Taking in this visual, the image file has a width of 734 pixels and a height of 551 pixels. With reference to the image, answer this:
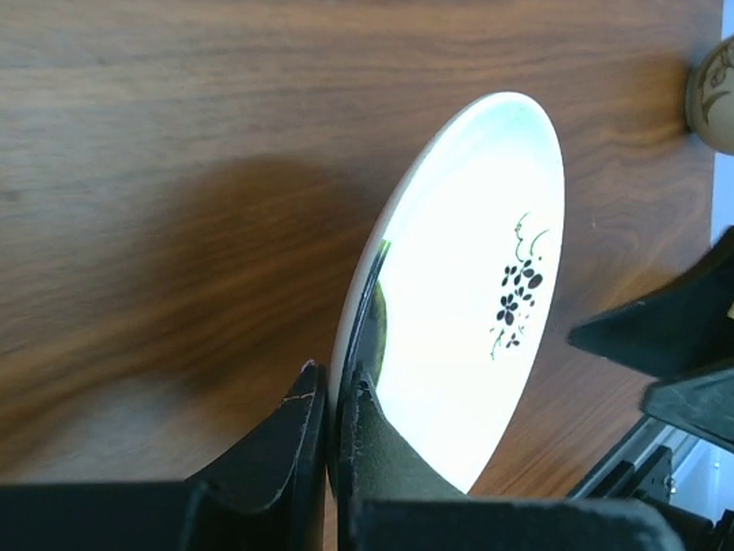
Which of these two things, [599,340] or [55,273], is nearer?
[55,273]

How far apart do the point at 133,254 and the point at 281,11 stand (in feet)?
0.345

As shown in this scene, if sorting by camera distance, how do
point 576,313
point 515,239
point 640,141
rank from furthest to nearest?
point 640,141, point 576,313, point 515,239

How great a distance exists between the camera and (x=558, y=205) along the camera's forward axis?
0.212 m

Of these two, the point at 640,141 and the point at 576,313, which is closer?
the point at 576,313

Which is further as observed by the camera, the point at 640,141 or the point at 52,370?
the point at 640,141

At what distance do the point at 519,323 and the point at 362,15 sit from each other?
0.481ft

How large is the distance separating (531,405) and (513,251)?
177 mm

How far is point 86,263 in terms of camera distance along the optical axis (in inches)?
6.42

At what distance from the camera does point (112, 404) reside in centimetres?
17.2

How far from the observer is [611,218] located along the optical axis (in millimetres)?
406

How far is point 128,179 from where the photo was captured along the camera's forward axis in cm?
16.9

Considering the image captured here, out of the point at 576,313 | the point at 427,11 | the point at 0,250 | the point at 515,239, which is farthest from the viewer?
the point at 576,313

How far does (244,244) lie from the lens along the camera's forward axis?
199 millimetres

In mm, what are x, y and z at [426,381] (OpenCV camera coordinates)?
(22, 39, 194)

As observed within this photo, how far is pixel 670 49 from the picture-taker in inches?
17.65

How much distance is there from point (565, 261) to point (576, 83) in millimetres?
116

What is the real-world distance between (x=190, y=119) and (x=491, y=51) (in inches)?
6.98

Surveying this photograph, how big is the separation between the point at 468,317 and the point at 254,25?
0.135m

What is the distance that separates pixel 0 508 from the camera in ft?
0.106

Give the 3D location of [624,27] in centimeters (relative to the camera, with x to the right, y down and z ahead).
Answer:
(18.6, -17.9, 38.7)

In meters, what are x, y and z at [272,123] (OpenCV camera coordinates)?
(-0.036, -0.057, 0.202)

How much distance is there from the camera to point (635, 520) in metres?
0.033
